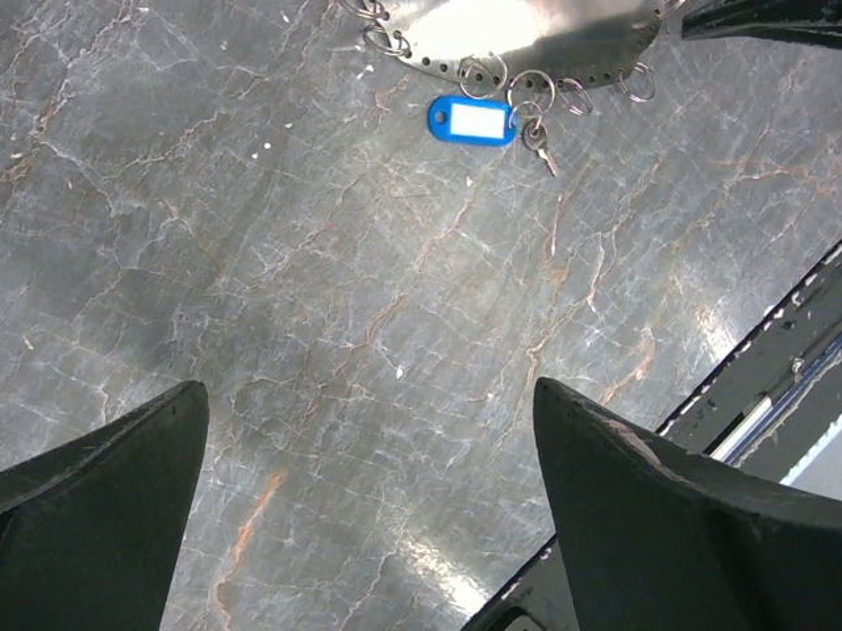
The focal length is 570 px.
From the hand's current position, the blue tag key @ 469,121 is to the right.
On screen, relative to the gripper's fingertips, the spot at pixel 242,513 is lower.
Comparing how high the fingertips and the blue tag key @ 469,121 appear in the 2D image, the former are lower.
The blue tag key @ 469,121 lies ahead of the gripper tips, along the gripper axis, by 16.6 cm.
